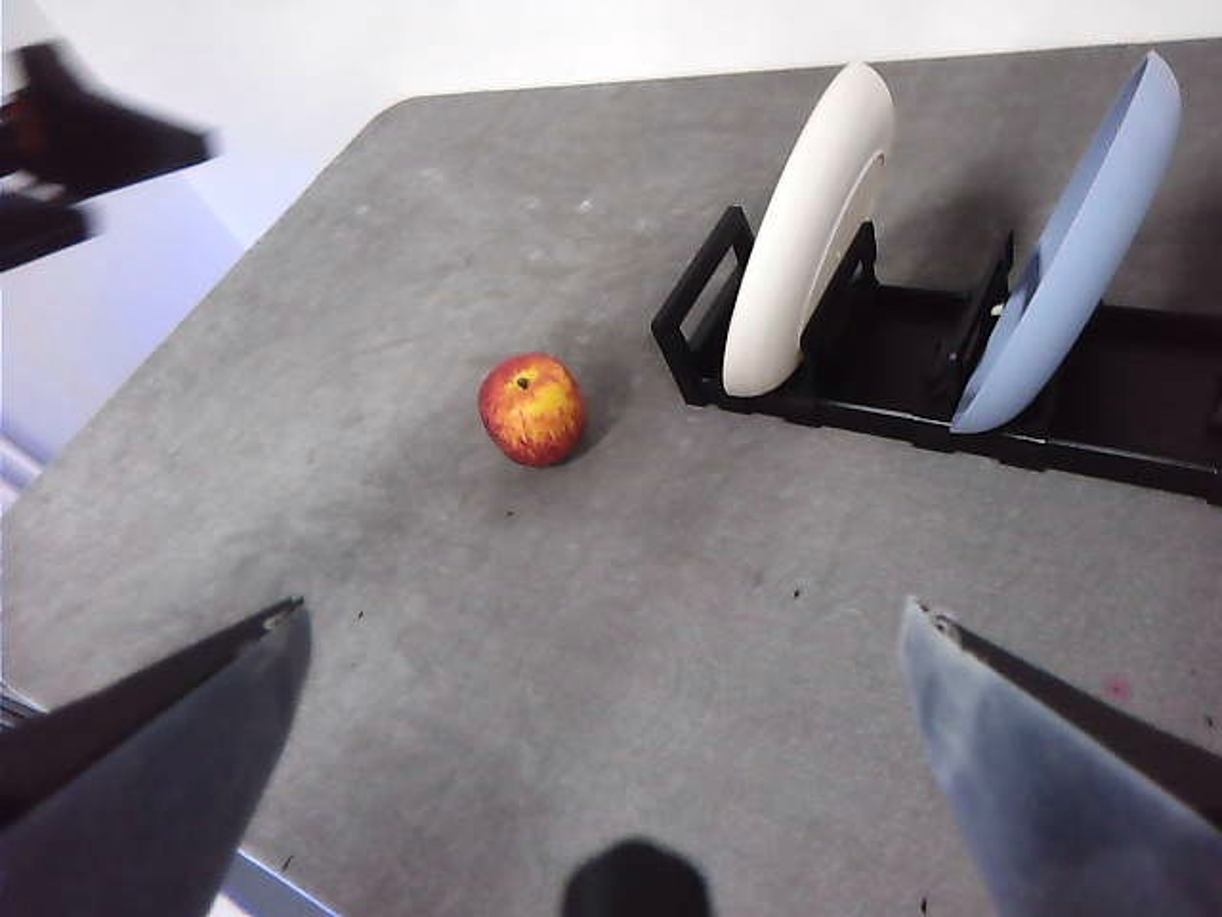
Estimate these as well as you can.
- Which way does the white plate at x=812, y=230 have to go in the picture to reach the apple at x=531, y=405? Up or down?
- Down.
- Does the apple at x=531, y=405 have a width smaller than 4 cm? Yes or no?
- No.
- Taking the apple at x=531, y=405 as the fixed target, in which direction, right or left, must the white plate at x=812, y=230 travel within the frame?
- Left.
